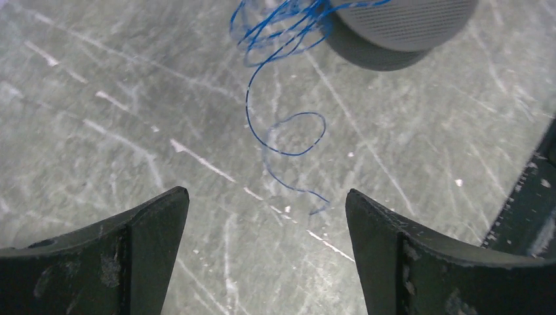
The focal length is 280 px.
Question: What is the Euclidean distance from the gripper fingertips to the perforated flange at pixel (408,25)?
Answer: 299 millimetres

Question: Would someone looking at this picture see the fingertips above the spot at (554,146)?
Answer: no

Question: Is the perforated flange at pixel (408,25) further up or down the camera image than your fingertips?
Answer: up

